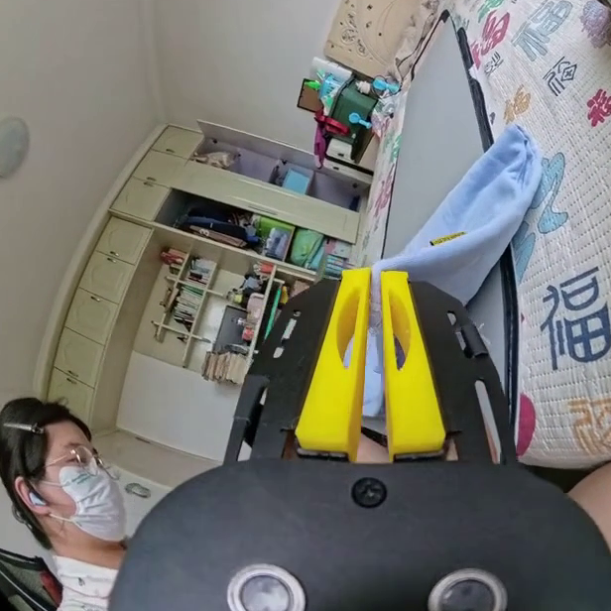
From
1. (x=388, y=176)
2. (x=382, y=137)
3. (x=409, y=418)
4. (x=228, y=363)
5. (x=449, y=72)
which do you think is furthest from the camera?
(x=228, y=363)

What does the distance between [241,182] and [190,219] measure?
679mm

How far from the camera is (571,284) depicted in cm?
17.3

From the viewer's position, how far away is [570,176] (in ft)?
0.59

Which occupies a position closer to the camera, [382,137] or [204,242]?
[382,137]

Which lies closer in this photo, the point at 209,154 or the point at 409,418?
the point at 409,418

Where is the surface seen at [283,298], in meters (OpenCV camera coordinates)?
(-0.236, -0.076, 2.963)

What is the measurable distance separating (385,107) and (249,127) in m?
1.87

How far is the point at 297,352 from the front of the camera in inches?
3.36

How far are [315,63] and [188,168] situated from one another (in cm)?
179.3

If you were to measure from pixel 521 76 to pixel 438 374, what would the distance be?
1.681 feet

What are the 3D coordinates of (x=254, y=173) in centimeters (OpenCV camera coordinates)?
(-66.1, -153.6, 311.9)

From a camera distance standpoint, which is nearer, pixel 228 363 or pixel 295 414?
pixel 295 414

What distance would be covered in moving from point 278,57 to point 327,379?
2.79 metres

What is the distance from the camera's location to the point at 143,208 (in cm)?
272.9

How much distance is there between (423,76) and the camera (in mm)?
825

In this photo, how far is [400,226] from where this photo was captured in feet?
2.17

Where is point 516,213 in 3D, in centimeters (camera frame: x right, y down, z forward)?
(22.8, -9.9, 23.7)

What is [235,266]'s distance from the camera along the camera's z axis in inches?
121.84

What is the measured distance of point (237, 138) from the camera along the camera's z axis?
2.88m

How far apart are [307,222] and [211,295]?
1.35 meters

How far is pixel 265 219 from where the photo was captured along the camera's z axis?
2.91 meters

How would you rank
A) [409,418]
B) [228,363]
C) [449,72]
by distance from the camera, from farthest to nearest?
[228,363] → [449,72] → [409,418]
